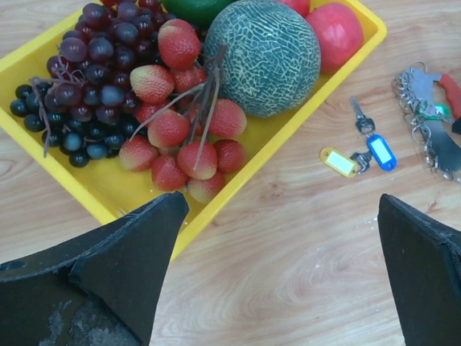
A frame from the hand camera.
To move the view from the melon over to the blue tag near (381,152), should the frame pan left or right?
right
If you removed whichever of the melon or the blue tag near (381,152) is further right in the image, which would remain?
the melon
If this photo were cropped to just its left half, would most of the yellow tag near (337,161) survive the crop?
no
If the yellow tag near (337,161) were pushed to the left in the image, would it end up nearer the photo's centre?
yes
